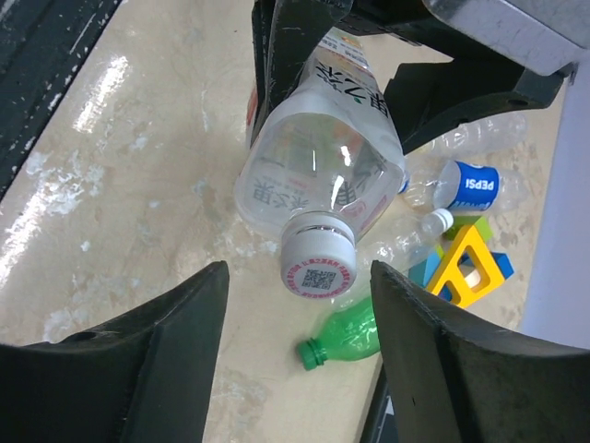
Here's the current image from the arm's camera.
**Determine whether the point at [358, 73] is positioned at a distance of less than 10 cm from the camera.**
Nope

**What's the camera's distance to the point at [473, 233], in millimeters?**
I'd estimate 463 mm.

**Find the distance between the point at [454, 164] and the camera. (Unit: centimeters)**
Somewhere near 48.2 cm.

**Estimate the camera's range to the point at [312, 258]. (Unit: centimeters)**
I'd estimate 13.2 cm.

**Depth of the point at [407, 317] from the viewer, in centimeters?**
Roughly 9.7 cm.

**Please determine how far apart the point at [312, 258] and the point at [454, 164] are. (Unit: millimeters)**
Around 413 mm, point to point.

